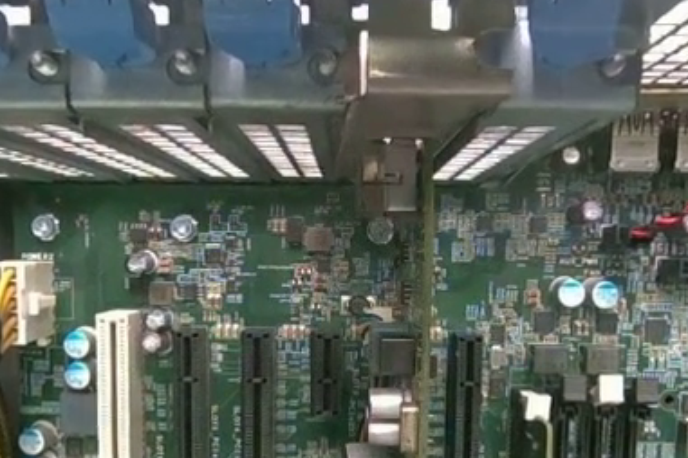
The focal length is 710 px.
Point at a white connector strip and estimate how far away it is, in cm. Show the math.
Position in the image: (116, 327)
Opposite edges: (98, 456), (143, 455)
Span in pixels = √((143 − 98)² + (456 − 455)²) = 45 px
Real span ≈ 1.3 cm
Depth = focal length × real span / span in pixels = 710 × 1.3 / 45 = 20.5 cm
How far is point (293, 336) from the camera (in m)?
0.215
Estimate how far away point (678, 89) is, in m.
0.173
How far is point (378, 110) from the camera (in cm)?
11.0
